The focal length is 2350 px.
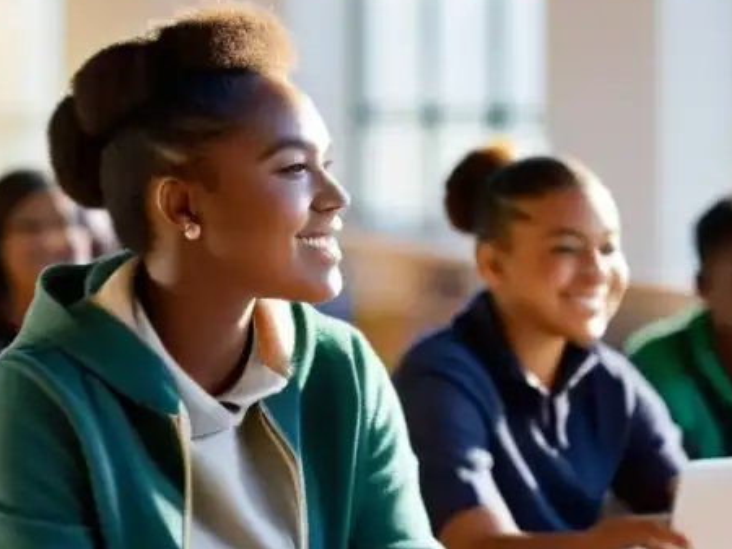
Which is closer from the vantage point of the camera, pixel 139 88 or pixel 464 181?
pixel 139 88

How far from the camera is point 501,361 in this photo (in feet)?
10.6

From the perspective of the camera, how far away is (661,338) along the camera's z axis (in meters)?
4.46

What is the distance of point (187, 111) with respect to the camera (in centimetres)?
224

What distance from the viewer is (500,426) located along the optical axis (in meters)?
3.17

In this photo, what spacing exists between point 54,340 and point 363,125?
4967 millimetres

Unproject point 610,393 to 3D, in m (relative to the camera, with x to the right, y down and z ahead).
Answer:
(0.34, 0.17, 3.28)

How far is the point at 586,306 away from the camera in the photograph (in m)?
3.21

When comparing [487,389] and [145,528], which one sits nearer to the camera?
[145,528]

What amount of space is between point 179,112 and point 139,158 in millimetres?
63

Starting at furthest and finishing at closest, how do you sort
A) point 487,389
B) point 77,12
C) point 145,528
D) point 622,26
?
point 77,12 > point 622,26 > point 487,389 > point 145,528

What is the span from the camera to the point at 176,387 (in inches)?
88.3

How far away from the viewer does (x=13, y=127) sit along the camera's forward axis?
8759 mm

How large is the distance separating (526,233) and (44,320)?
1.13 meters

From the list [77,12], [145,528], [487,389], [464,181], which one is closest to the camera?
[145,528]

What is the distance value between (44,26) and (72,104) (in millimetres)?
6292

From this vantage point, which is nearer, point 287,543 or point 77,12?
point 287,543

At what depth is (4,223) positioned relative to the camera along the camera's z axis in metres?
5.34

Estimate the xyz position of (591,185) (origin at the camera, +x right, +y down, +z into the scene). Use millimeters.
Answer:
(311, -123, 3286)

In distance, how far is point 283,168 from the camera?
224 centimetres

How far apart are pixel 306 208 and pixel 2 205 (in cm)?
320

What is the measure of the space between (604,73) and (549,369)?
2774 mm

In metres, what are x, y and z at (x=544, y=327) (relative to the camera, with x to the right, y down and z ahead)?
(0.24, 0.07, 3.22)
